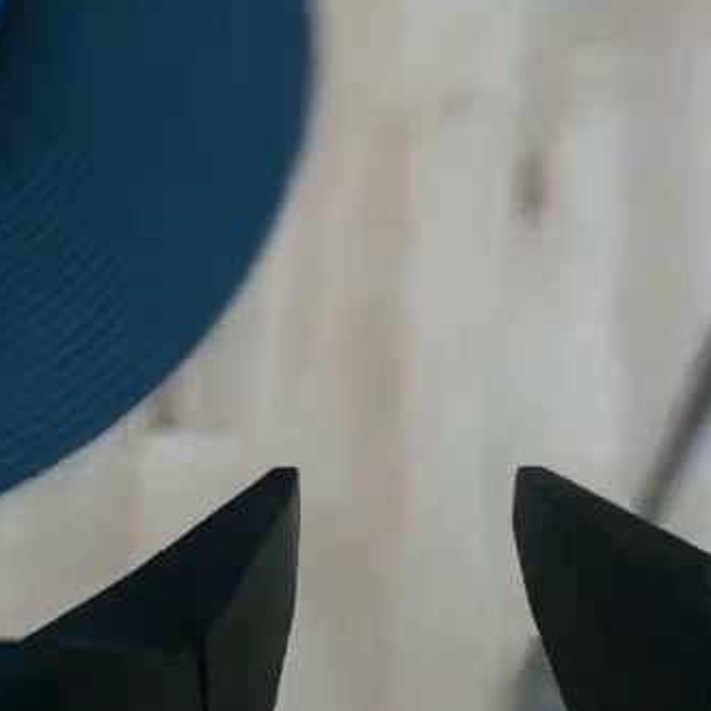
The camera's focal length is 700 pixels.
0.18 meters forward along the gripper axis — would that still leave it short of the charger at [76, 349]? No
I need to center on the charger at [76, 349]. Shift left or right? Left, no doubt.
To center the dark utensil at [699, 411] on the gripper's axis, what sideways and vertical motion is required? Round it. You'd move 0.14 meters to the right and 0.06 meters down.
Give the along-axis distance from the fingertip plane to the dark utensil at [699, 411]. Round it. About 0.16 meters.
